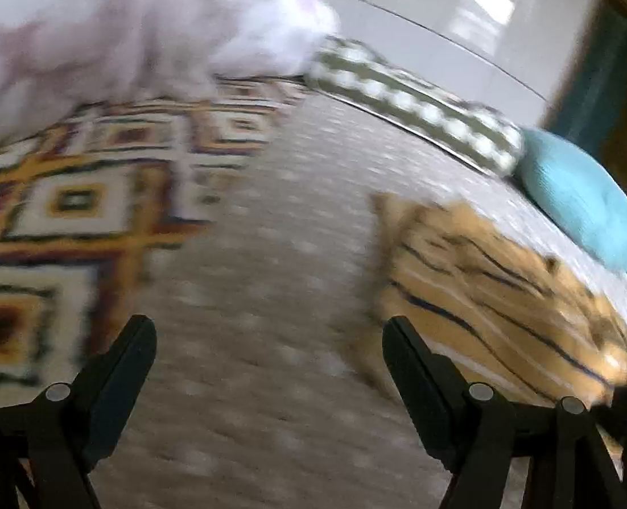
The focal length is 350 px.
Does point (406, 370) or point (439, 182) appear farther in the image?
point (439, 182)

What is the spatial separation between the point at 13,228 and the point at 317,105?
0.476 meters

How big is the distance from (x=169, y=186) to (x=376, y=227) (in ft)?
0.612

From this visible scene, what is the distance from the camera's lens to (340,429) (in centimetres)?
16.9

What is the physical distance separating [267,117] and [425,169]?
9.52 inches

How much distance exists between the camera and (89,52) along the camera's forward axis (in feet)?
0.750

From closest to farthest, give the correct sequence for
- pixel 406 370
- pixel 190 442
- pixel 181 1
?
pixel 406 370, pixel 190 442, pixel 181 1

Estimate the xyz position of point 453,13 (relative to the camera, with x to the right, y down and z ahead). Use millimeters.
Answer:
(877, -1371, 1578)

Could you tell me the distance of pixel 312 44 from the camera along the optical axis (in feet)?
1.744

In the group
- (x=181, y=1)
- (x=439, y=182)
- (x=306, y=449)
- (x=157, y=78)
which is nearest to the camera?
(x=306, y=449)

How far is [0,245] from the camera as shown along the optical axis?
0.160 meters

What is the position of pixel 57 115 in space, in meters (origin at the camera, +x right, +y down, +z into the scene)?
(-0.250, -0.135, 0.258)

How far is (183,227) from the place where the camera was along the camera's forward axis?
0.236 metres

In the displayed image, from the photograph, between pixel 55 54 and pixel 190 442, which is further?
pixel 55 54

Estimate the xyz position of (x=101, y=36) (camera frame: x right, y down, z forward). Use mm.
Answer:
(-188, -197, 229)

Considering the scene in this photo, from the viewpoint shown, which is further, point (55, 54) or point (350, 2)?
point (350, 2)

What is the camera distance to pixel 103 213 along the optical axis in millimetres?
215

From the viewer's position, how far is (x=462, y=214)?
15.06 inches

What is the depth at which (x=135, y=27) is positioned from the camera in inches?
9.91

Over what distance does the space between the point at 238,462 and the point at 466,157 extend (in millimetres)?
578

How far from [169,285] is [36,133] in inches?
8.98

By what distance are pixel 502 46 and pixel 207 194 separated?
2.187m

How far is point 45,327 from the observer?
14.4cm
